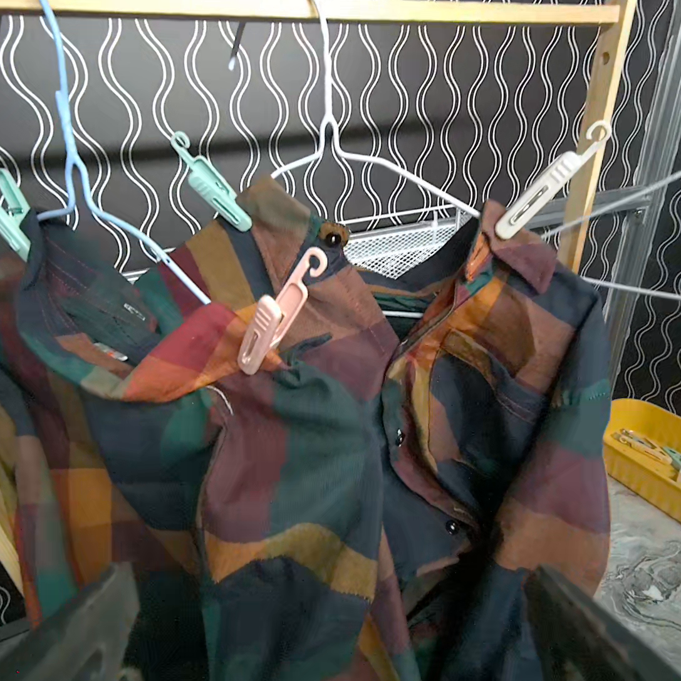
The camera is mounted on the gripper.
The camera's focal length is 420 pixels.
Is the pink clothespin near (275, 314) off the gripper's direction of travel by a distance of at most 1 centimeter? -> No
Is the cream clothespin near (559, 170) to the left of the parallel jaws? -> No
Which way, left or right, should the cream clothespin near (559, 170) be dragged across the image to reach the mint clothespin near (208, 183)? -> left
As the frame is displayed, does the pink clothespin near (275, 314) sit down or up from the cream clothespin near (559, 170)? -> down
